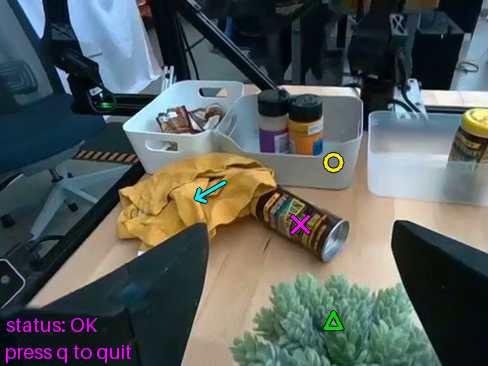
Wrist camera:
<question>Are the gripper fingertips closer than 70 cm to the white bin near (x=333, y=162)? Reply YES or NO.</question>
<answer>YES</answer>
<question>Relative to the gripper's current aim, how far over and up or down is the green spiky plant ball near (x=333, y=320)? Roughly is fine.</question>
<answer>right by 2 cm; down by 6 cm</answer>
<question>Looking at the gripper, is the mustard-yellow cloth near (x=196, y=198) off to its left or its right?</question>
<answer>left</answer>
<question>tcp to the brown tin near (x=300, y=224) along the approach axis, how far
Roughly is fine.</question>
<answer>22 cm</answer>
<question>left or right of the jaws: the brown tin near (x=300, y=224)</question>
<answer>right</answer>
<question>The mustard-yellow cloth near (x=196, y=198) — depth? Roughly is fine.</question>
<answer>38 cm</answer>
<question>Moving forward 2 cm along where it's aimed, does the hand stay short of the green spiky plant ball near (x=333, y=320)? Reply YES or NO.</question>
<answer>YES</answer>
